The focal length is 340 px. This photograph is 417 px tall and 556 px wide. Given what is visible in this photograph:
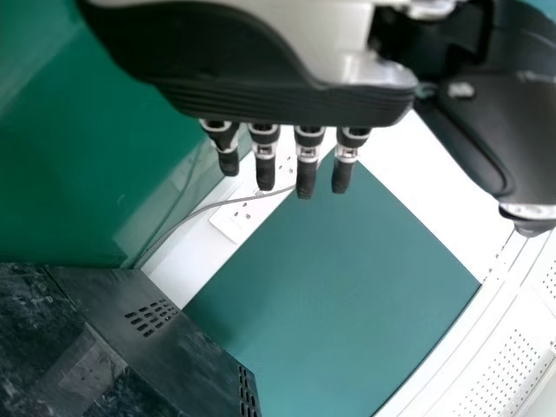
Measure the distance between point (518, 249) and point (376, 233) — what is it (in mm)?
395

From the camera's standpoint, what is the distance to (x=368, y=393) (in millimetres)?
663

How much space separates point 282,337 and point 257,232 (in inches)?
8.62

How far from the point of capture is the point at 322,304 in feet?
2.181

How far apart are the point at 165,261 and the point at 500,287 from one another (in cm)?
76.0

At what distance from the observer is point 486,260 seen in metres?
0.715

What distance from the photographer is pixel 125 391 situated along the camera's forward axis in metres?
0.201

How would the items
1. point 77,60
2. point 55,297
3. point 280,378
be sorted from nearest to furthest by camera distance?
1. point 77,60
2. point 55,297
3. point 280,378

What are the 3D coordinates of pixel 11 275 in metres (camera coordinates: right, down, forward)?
(-0.193, 0.054, 0.190)

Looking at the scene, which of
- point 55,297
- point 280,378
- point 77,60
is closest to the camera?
point 77,60

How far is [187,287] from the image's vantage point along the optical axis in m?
0.625

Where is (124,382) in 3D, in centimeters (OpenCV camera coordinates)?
(-11.7, 13.4, 21.0)

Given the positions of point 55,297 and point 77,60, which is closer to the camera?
point 77,60

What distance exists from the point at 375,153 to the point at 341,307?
12.88 inches

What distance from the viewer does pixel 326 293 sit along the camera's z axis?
66.8 cm

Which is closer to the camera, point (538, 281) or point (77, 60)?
point (77, 60)

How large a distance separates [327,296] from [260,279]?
0.458ft

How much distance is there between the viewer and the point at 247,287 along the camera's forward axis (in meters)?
0.648

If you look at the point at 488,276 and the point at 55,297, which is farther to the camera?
the point at 488,276

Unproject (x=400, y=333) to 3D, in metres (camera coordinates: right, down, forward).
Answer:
(0.250, 0.290, 0.680)

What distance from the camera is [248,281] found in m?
0.649

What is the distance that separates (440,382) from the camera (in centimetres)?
67.6

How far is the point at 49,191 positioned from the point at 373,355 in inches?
26.58
